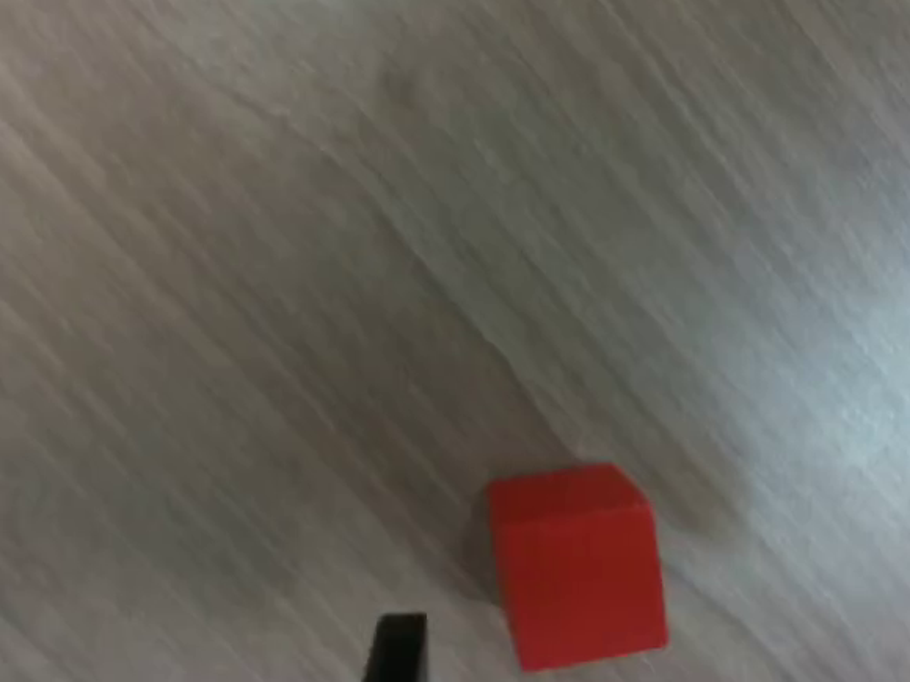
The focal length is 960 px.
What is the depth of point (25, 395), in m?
0.168
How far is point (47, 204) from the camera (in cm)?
16.5
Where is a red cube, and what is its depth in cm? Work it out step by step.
Pixel: (573, 532)
Edges: (500, 578), (656, 553)
Size in the image = sqrt((656 - 500)^2 + (578 - 553)^2) = 158 px
True size ≈ 2.6 cm
Depth = focal length * true size / size in the image = 960 * 2.6 / 158 = 15.8 cm
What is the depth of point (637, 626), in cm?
16.1
